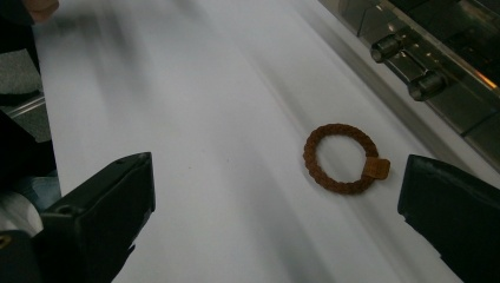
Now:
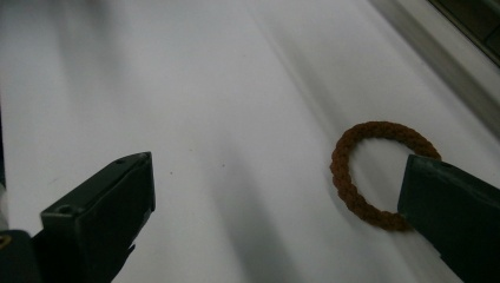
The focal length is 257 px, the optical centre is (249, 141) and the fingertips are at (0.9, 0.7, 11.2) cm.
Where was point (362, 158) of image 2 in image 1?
[324, 149]
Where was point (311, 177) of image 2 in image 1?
[290, 164]
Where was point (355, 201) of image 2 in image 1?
[320, 176]
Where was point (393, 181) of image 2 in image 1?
[345, 163]
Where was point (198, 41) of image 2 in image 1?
[203, 69]
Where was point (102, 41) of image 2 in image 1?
[128, 69]
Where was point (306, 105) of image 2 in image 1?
[284, 114]
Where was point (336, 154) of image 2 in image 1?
[306, 147]
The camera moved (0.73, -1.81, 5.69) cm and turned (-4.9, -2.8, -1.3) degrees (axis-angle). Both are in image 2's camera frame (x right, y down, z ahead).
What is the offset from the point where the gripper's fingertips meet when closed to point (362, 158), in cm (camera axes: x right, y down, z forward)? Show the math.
Same point in image 1: (324, 149)
Lens distortion: small
With the camera's turn undone = (324, 149) rotated by (4.9, 2.8, 1.3) degrees = (338, 129)
Parallax in y = 129 - 158 = -29 px
Pixels from centre = 129 - 141 = -12 px
Depth = (focal length * move down - pixels from centre * move ahead) / parallax = (257 * (-1.81) - (-12) * 5.69) / (-29) = (-465.17 - (-68.28)) / (-29) = -396.89 / (-29) = 13.7 cm
Right of the camera = (x - centre x) * depth / focal length = (362 - 249) * 13.7 / 257 = 6.0 cm
Down from the camera = (y - centre y) * depth / focal length = (158 - 141) * 13.7 / 257 = 0.9 cm
Offset = (right, down, depth) - fingertips = (6.0, 0.9, 13.7) - (0.9, 0.7, 11.2) = (5.1, 0.2, 2.5) cm
Between the fingers? no
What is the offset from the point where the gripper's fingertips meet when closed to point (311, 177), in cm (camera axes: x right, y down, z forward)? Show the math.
Same point in image 1: (290, 164)
Lens distortion: small
With the camera's turn undone = (290, 164) rotated by (4.9, 2.8, 1.3) degrees = (303, 143)
Parallax in y = 143 - 177 = -34 px
Pixels from centre = 143 - 141 = 2 px
Depth = (focal length * move down - pixels from centre * move ahead) / parallax = (257 * (-1.81) - 2 * 5.69) / (-34) = (-465.17 - 11.38) / (-34) = -476.55 / (-34) = 14.0 cm
Right of the camera = (x - centre x) * depth / focal length = (311 - 249) * 14.0 / 257 = 3.4 cm
Down from the camera = (y - centre y) * depth / focal length = (177 - 141) * 14.0 / 257 = 2.0 cm
Offset = (right, down, depth) - fingertips = (3.4, 2.0, 14.0) - (0.9, 0.7, 11.2) = (2.5, 1.3, 2.8) cm
Between the fingers? no
